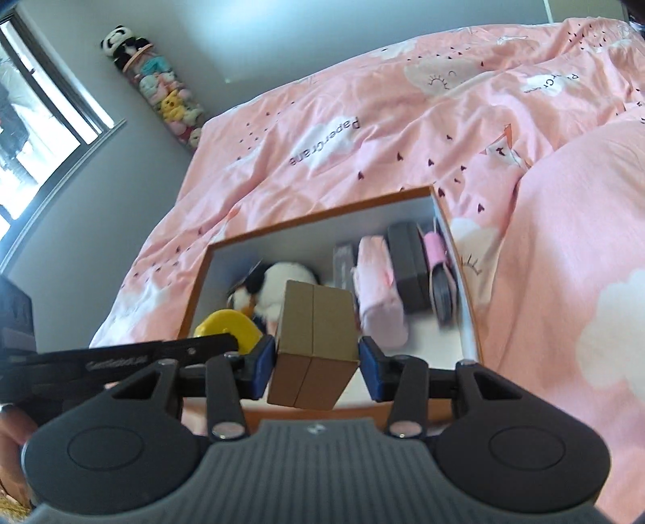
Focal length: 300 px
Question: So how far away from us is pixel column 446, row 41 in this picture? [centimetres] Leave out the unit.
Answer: 67.9

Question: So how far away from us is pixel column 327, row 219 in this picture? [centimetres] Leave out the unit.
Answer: 35.0

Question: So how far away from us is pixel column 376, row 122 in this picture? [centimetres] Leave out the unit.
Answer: 54.6

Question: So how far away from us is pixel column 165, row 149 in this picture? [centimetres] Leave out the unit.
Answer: 175.4

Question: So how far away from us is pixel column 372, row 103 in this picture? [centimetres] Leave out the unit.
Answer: 55.3

